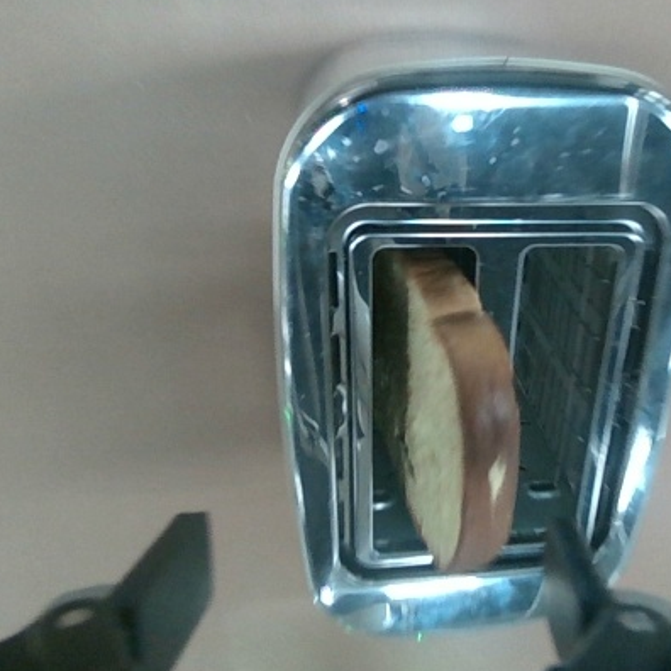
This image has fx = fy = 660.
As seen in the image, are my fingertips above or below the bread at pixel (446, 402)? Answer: Below.
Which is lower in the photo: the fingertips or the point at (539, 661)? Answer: The point at (539, 661).
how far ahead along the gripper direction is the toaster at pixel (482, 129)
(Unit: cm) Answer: 5.6cm.
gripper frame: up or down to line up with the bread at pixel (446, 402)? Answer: Up.
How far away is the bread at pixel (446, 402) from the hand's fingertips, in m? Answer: 0.056m.
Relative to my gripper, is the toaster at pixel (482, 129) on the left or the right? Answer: Right.
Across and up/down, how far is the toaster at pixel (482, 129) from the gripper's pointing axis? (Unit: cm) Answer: 2.9cm right and 10.8cm up.
